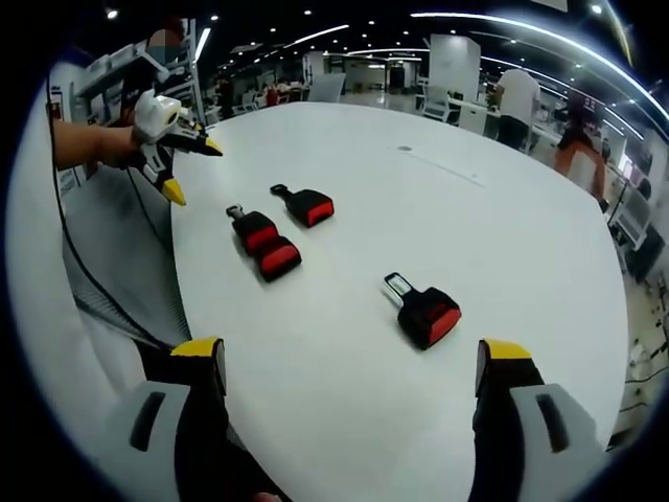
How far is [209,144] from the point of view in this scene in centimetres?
30.5

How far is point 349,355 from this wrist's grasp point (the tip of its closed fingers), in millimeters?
77

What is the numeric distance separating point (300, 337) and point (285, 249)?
10.6cm

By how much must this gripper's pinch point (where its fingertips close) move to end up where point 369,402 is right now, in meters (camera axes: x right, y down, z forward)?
(0.021, 0.068, 0.032)

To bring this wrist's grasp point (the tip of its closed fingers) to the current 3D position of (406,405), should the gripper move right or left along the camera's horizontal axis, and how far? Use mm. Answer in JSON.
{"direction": "right", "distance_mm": 53}

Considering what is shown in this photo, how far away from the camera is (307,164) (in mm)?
534

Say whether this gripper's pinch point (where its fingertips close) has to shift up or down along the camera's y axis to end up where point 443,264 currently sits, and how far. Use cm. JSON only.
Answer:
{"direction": "up", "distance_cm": 4.4}

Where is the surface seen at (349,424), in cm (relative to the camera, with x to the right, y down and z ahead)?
(0.7, 14.4, 14.3)

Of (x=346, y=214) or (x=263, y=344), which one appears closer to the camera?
(x=263, y=344)

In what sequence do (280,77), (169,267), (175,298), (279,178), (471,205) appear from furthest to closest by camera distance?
(280,77), (279,178), (471,205), (169,267), (175,298)

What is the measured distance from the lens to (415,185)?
0.45 metres

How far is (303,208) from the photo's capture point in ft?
1.06

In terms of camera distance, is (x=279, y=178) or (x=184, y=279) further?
(x=279, y=178)

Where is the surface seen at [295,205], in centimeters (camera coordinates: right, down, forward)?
(-7.1, -7.0, 33.7)

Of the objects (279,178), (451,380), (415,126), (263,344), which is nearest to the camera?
(451,380)

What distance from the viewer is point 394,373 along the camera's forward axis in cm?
17.6

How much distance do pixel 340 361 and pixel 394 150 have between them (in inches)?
24.66

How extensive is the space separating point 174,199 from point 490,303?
1.588ft

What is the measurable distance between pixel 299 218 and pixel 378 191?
0.18 metres

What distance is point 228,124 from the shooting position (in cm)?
109.3

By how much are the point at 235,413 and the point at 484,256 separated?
0.37 metres

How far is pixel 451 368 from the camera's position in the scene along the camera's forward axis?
6.81 inches

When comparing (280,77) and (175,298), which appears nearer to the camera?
(175,298)

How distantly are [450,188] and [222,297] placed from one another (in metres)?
0.49

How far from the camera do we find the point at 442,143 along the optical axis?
655 millimetres

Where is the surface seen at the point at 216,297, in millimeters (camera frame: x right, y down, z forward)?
(-154, 58, 241)

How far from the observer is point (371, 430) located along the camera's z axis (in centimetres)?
13.7
